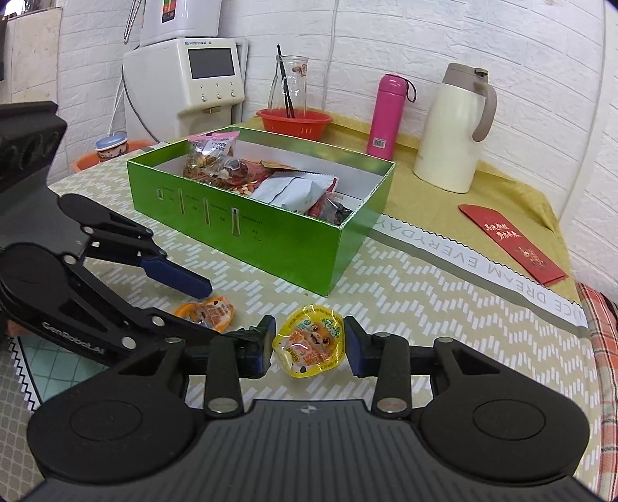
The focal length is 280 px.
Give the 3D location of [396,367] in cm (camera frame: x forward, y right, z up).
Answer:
(7.5, 2.5, -3.4)

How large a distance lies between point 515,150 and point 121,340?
0.72 m

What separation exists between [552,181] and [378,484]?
2.354ft

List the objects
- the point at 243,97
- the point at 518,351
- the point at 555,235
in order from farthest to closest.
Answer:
1. the point at 243,97
2. the point at 555,235
3. the point at 518,351

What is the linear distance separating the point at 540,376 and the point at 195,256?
0.35 m

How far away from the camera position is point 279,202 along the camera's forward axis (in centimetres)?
25.1

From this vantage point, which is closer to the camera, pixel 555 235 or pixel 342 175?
pixel 342 175

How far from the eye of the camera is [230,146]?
35.5cm

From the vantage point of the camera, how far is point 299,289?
24.9 centimetres

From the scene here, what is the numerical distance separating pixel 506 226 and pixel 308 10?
722mm

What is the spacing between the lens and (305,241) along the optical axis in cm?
21.9

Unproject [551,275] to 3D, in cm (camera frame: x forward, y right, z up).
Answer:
(30.7, 35.3, -3.6)

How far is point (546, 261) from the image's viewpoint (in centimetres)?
33.7

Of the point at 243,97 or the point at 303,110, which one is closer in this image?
the point at 303,110

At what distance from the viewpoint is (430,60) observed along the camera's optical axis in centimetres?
50.6

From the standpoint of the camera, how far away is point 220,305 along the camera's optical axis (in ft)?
0.66

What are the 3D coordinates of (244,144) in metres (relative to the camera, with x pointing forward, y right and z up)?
(0.449, -0.108, 0.176)

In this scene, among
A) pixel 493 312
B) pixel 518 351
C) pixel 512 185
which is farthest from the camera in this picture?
pixel 512 185

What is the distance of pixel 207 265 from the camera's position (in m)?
0.26

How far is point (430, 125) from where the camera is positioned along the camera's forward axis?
1.658 ft

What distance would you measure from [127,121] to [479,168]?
115.3 cm

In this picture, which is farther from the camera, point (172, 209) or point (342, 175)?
point (342, 175)
